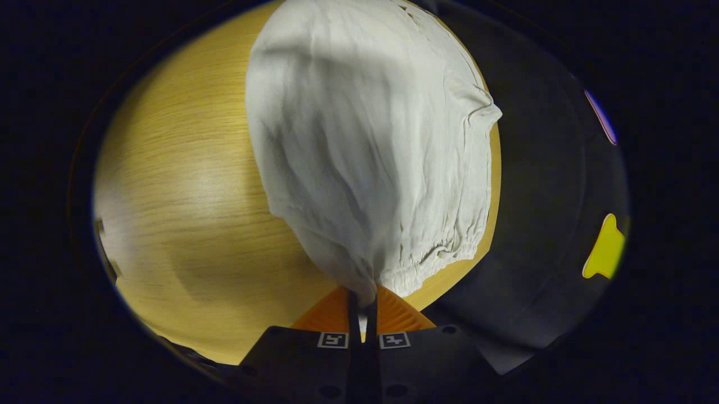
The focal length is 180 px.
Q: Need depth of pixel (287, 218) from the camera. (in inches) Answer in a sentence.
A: The depth is 3.9 inches.
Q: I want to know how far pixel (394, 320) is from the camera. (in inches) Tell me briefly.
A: Estimated at 3.0 inches.
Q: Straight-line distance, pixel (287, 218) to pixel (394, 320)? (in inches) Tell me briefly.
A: Straight line: 3.5 inches.
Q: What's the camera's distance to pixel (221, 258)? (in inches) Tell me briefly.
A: 3.1 inches from the camera.
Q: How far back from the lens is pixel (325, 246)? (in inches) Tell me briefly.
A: About 4.4 inches from the camera.
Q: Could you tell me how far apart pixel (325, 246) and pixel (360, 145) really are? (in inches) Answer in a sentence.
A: It's about 3.1 inches.
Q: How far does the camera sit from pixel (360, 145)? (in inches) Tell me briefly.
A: Maybe 4.4 inches.
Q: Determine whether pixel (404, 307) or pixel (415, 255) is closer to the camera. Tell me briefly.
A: Pixel (404, 307), by the look of it.
